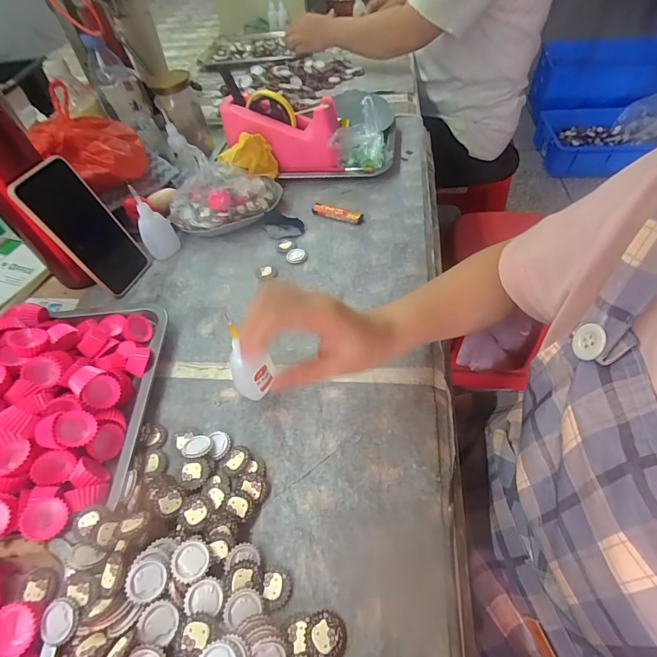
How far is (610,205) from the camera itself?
250mm

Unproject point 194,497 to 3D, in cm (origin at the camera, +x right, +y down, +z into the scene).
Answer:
(-11.5, 14.5, 31.6)

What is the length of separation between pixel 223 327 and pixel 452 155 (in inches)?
31.83

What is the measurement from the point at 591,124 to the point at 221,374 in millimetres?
2179

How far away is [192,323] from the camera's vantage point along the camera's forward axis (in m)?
0.46

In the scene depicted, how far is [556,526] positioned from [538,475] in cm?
3.7

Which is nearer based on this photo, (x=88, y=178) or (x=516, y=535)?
(x=516, y=535)

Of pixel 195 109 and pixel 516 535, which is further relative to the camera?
pixel 195 109

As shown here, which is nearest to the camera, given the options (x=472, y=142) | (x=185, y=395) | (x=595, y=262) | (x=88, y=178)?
(x=595, y=262)

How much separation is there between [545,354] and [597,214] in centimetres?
10.5

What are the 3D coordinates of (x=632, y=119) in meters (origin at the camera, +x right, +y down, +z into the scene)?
(1.389, -0.951, 1.725)

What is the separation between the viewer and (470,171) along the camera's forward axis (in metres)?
1.03

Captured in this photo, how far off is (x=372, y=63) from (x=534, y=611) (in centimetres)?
103.2

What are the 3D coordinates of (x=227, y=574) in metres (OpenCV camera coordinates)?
(-0.076, 0.186, 0.278)

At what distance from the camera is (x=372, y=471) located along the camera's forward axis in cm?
33.2

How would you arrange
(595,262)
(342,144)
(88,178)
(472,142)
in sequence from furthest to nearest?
1. (472,142)
2. (342,144)
3. (88,178)
4. (595,262)

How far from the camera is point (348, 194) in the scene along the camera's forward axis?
23.51 inches

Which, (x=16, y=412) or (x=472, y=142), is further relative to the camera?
(x=472, y=142)

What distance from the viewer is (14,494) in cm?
32.2

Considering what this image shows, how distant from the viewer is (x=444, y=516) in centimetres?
30.5

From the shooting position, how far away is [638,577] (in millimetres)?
194

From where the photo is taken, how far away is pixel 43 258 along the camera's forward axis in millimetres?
489

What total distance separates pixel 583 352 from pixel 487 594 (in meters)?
0.25
